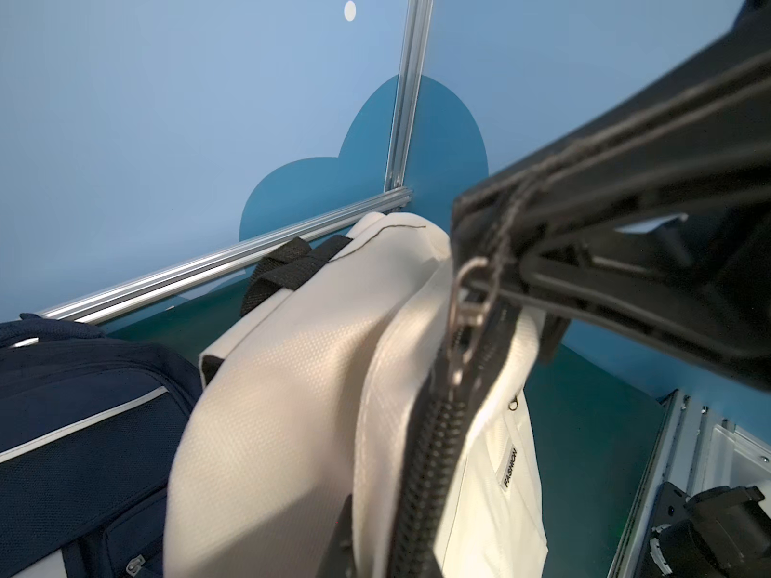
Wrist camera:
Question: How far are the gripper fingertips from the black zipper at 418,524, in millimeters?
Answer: ~36 millimeters

